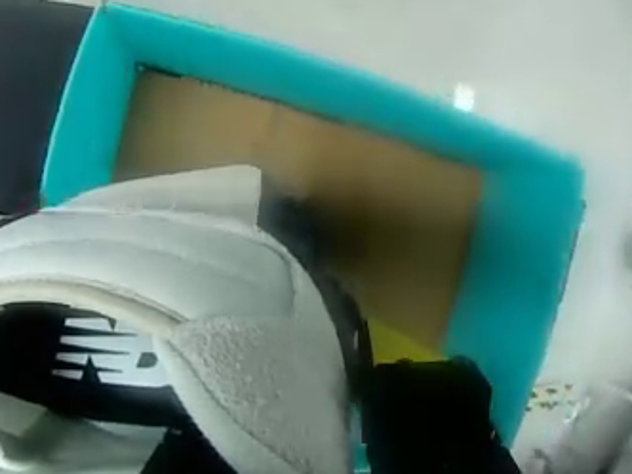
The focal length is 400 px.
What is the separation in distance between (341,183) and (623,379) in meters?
2.70

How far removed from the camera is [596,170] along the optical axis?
5.122ft

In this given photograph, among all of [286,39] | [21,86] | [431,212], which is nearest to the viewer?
[21,86]

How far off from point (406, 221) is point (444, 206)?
0.05 metres

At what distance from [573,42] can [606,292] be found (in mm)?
1293

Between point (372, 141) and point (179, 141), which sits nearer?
point (179, 141)

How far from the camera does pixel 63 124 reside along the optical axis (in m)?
0.19

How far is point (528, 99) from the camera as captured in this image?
1.39m

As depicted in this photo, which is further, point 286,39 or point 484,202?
point 286,39

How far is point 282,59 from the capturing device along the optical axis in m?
0.23

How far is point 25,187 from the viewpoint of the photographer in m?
0.32

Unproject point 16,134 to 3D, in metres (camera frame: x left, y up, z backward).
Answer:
(0.297, 0.085, -0.305)

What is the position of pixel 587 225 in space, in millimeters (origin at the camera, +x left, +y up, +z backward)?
(-1270, 6, -1587)

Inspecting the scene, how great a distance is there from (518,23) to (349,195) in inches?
58.01

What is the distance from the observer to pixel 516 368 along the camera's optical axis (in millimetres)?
337

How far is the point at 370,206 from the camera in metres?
0.41

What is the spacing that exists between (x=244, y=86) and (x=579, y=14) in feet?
6.48

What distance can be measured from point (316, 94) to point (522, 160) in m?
0.20

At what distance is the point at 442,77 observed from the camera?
1.26 metres

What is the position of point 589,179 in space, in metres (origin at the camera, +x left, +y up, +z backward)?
(-1.271, 0.220, -1.550)

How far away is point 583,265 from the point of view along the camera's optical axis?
1.62m

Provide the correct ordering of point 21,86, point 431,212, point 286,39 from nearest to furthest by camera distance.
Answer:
point 21,86 < point 431,212 < point 286,39

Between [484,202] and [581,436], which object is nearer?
[484,202]
